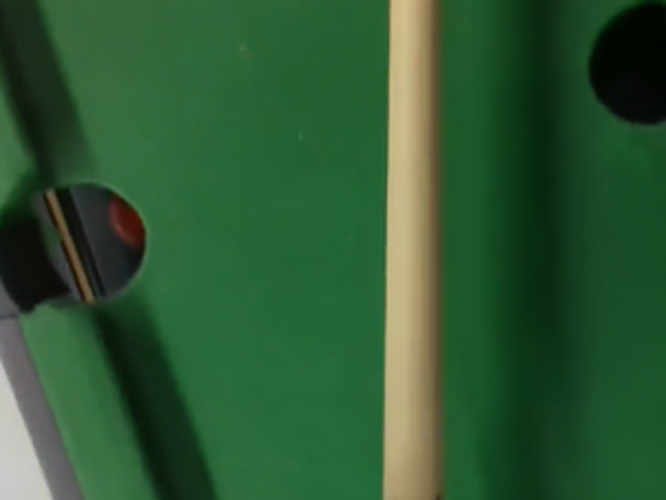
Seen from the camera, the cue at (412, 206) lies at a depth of 18.4cm.
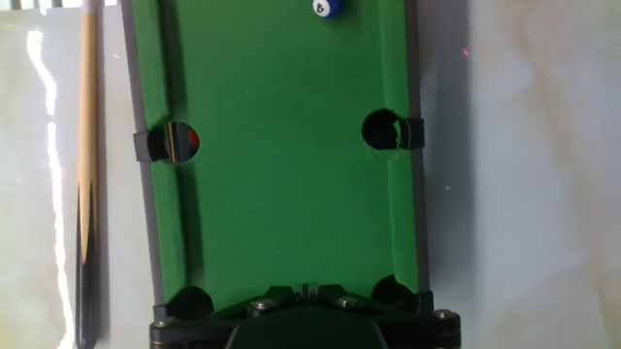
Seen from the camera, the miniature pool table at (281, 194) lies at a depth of 37.4cm.
